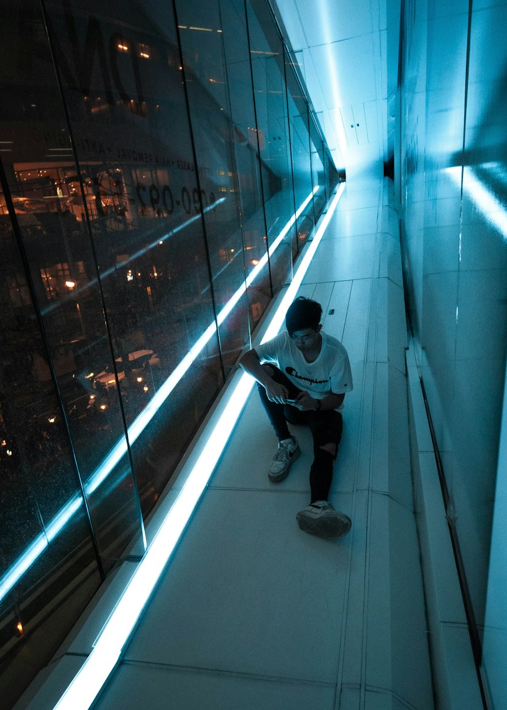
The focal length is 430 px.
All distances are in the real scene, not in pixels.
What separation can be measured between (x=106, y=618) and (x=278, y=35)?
26.8 ft

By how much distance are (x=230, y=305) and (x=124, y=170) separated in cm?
177

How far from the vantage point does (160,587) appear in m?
1.99

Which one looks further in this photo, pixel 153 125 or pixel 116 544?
pixel 153 125

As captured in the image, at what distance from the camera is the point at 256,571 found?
1.96m

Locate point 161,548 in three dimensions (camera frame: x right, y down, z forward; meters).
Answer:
(-0.46, 0.98, 2.15)

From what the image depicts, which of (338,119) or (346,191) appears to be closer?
(338,119)

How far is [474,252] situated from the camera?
5.09 feet

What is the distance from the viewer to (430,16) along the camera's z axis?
120 inches

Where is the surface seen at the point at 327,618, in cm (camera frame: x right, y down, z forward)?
(30, 106, 168)

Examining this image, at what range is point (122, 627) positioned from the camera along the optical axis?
177cm

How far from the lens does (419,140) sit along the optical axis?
15.4ft

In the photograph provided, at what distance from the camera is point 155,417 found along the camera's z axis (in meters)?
2.64

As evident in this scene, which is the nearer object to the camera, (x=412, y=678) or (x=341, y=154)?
(x=412, y=678)

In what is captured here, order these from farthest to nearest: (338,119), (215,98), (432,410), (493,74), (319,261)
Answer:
(338,119) → (319,261) → (215,98) → (432,410) → (493,74)

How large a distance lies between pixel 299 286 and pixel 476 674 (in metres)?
5.35

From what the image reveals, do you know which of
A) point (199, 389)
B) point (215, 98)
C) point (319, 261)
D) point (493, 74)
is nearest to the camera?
point (493, 74)

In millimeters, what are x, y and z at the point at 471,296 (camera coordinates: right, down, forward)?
(798, -211, 1579)

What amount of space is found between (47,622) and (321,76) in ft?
36.3

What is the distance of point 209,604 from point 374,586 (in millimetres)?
716

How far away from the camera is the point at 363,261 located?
6797 mm

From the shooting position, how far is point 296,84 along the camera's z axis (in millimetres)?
9232

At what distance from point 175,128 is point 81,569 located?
287 centimetres
